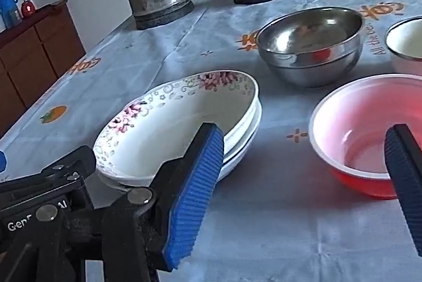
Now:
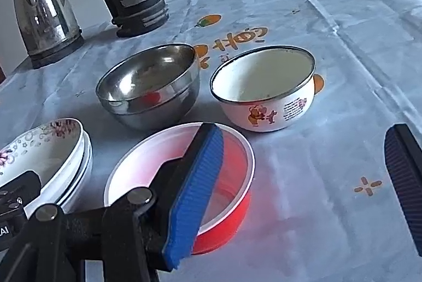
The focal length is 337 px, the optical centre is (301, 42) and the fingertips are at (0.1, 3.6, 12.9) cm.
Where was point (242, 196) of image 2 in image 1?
out of view
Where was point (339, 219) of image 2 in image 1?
out of view
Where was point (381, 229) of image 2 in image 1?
out of view
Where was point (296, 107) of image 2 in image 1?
out of view
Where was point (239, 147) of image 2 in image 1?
out of view
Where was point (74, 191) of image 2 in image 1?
[248, 142]
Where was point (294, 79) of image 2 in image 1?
out of view
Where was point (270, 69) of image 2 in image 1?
out of view
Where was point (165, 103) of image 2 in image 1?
[336, 61]
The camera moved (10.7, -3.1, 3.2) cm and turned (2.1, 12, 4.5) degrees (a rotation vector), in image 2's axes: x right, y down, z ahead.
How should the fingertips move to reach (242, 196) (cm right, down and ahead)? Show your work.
Same point in image 1: out of view, so can't triangulate
Estimated depth ≈ 18.9 cm
Right of the camera ≈ -3.6 cm
Down from the camera ≈ 9.5 cm
Offset = (right, down, depth) - fingertips = (-3.6, 9.5, 18.9) - (0.1, 3.6, 12.9) = (-3.7, 5.9, 6.0) cm
Between the fingers? no
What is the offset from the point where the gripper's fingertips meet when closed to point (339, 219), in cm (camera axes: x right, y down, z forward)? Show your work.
Same point in image 1: out of view, so can't triangulate
Estimated depth ≈ 21.5 cm
Right of the camera ≈ 2.7 cm
Down from the camera ≈ 12.6 cm
Offset = (right, down, depth) - fingertips = (2.7, 12.6, 21.5) - (0.1, 3.6, 12.9) = (2.6, 9.0, 8.6) cm
Between the fingers? no
